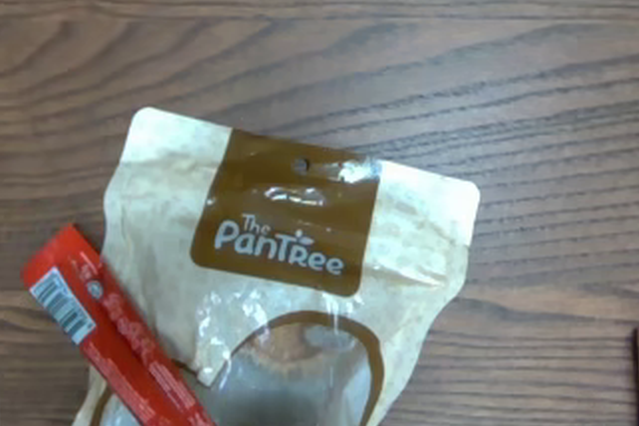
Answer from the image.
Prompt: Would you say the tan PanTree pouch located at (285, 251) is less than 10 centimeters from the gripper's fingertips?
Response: No.

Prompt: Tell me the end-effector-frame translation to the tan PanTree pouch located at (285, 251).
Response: 1.6 centimeters left, 7.0 centimeters down and 15.1 centimeters forward.

